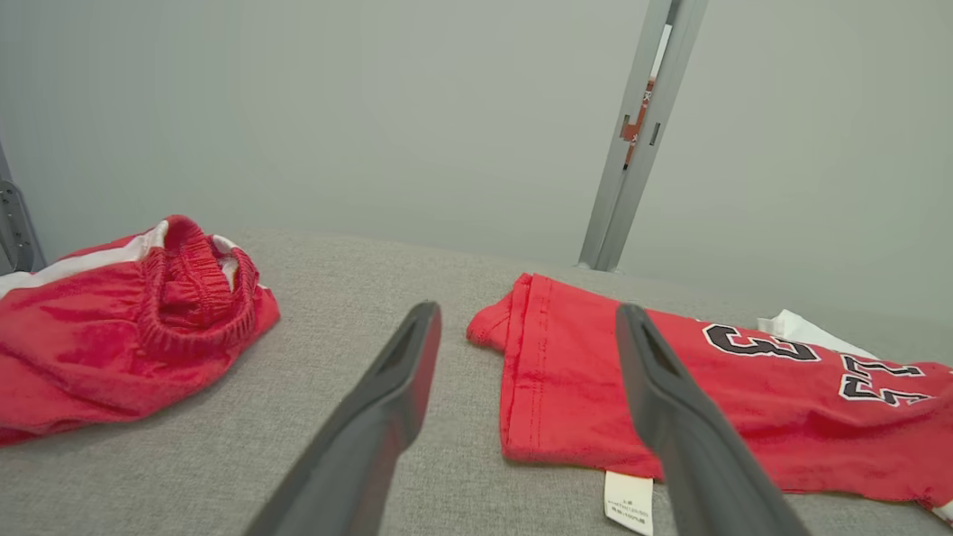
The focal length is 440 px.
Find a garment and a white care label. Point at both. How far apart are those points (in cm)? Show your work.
Garment: at (84, 342), depth: about 21.8 cm
White care label: at (628, 491), depth: about 23.4 cm
Gap across the image: about 29.3 cm
Depth gap = 23.4 - 21.8 = 1.6 cm
Straight-line distance = sqrt(gap across the image^2 + depth gap^2) = sqrt(29.3^2 + 1.6^2) = 29.3 cm
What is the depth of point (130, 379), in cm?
21.0
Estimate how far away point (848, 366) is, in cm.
30.9
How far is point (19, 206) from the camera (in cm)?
70.2
